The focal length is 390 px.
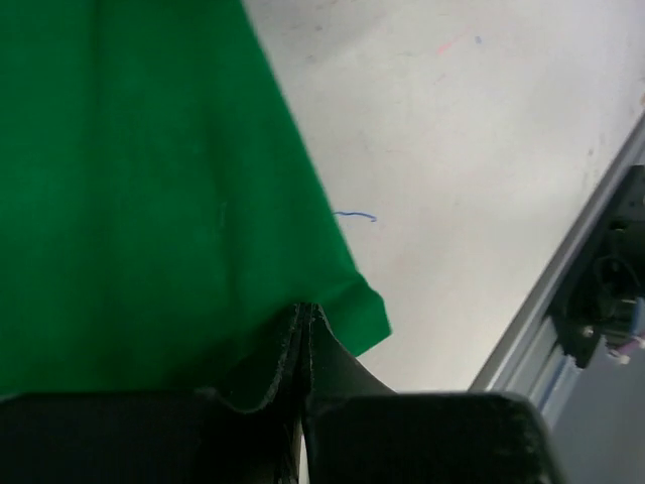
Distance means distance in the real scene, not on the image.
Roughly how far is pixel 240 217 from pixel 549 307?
24.6 cm

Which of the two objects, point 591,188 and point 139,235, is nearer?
point 139,235

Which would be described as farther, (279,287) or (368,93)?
(368,93)

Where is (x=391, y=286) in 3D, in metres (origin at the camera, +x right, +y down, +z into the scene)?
(0.030, 0.020, 0.190)

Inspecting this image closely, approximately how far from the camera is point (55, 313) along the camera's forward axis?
0.111 meters

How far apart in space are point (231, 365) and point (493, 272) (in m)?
0.173

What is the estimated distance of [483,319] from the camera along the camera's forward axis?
23.9 centimetres

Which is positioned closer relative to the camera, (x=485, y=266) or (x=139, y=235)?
(x=139, y=235)

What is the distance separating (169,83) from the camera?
127 millimetres

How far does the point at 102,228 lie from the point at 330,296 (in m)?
0.085

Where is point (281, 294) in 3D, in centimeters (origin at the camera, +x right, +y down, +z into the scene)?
(-1.8, 1.9, 14.9)

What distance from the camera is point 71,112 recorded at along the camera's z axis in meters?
0.111

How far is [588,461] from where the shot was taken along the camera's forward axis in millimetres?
329

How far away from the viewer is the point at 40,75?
0.349ft

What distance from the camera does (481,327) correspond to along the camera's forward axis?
0.779 ft

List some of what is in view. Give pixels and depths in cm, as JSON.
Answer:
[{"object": "grey metal rail", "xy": [525, 334], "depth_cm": 26.6}, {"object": "green shirt", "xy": [151, 203], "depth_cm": 12.6}]

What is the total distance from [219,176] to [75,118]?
45 mm

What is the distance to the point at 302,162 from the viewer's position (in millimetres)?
153
